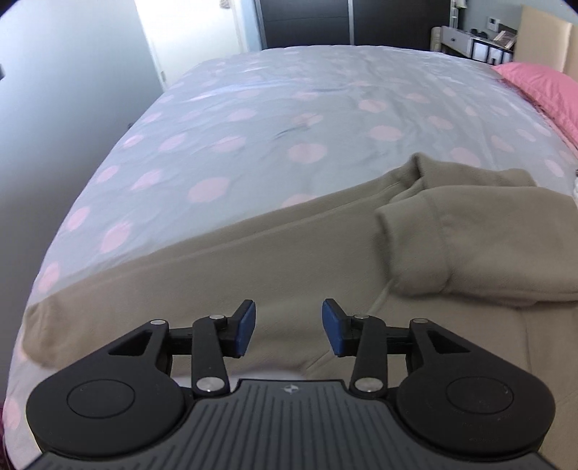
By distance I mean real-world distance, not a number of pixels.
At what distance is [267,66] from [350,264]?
92.3cm

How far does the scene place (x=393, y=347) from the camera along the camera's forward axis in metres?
0.087

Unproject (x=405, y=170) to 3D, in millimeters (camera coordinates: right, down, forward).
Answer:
(168, -104, 361)

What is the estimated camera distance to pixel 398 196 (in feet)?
1.115

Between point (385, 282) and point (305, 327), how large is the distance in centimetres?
10.2

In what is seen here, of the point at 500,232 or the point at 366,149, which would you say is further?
the point at 366,149

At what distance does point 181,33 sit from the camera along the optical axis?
5.379 ft

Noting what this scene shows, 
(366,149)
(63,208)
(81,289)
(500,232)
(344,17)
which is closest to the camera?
(500,232)

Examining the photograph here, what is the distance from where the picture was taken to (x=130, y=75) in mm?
1524

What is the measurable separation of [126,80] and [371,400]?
228.5 cm

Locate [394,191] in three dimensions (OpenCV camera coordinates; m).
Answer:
(0.149, -0.072, 0.362)

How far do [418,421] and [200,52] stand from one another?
255.2cm

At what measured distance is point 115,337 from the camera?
27.1cm

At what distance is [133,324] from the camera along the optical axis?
0.918ft

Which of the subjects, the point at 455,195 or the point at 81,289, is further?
the point at 81,289

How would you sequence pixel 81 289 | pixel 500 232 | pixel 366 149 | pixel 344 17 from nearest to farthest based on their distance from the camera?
pixel 500 232 < pixel 81 289 < pixel 366 149 < pixel 344 17

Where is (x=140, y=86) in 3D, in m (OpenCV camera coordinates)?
(-1.219, -1.256, 1.676)

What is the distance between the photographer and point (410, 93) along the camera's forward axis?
2.126ft

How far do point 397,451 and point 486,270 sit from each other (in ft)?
0.897

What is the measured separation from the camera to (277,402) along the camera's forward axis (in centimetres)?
5.4

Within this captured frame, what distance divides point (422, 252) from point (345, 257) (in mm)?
91

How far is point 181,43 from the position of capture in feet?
5.643

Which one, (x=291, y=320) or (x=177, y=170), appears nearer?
(x=291, y=320)
